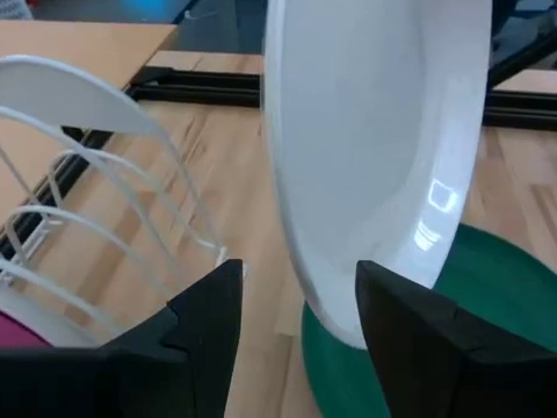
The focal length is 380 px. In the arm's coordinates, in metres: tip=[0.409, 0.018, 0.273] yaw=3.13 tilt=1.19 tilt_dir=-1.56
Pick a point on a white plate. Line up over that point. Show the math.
White plate: pixel (375, 70)
Going straight down, the gripper lands: below the picture
Gap right in the picture ≈ 0.043 m
Gap up in the picture ≈ 0.112 m
Picture right, in the arm's axes = (cos(yaw), sin(yaw)) = (cos(3.13), sin(3.13)) = (-1.000, 0.012)
Picture up, in the arm's axes = (-sin(yaw), cos(yaw)) = (-0.012, -1.000)
Move = gap right · picture right + gap up · picture up = 0.043 · (-1.000, 0.012) + 0.112 · (-0.012, -1.000) = (-0.044, -0.111) m
New position = tip + move = (0.409, 0.018) + (-0.044, -0.111) = (0.365, -0.093) m
Length of the move = √((-0.044)² + (-0.111)²) = 0.119 m
Lined up before the move (within 0.02 m)? 0.119 ≥ 0.02, so no
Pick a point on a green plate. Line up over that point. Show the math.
Green plate: pixel (501, 285)
Going straight down, the gripper lands: below the picture
Gap right in the picture ≈ 0.207 m
Gap up in the picture ≈ 0.157 m
Picture right, in the arm's axes = (cos(yaw), sin(yaw)) = (cos(3.13), sin(3.13)) = (-1.000, 0.012)
Picture up, in the arm's axes = (-sin(yaw), cos(yaw)) = (-0.012, -1.000)
Move = gap right · picture right + gap up · picture up = 0.207 · (-1.000, 0.012) + 0.157 · (-0.012, -1.000) = (-0.209, -0.155) m
New position = tip + move = (0.409, 0.018) + (-0.209, -0.155) = (0.200, -0.137) m
Length of the move = √((-0.209)² + (-0.155)²) = 0.260 m
Lined up before the move (within 0.02 m)? 0.260 ≥ 0.02, so no
